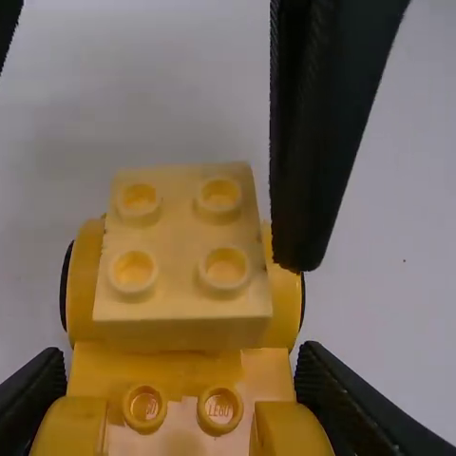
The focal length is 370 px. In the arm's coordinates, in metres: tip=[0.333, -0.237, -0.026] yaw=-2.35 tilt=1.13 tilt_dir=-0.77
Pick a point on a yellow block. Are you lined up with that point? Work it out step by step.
Yellow block: pixel (72, 427)
Going straight down, the gripper lands at: (181, 366)
Error right in the image ≈ -0.021 m
Error up in the image ≈ -0.017 m
Image right, in the arm's axes = (cos(yaw), sin(yaw)) = (cos(-2.35), sin(-2.35)) = (-0.703, -0.711)
Image up, in the arm's axes = (-sin(yaw), cos(yaw)) = (0.711, -0.703)
Move = error right × image right + error up × image up = -0.021 × (-0.703, -0.711) + (-0.017) × (0.711, -0.703) = (0.003, 0.027) m
New position = tip + move = (0.333, -0.237) + (0.003, 0.027) = (0.336, -0.210) m
Distance to move = √(0.003² + 0.027²) = 0.027 m
Lined up (within 0.02 m)? 0.027 ≥ 0.02, so no
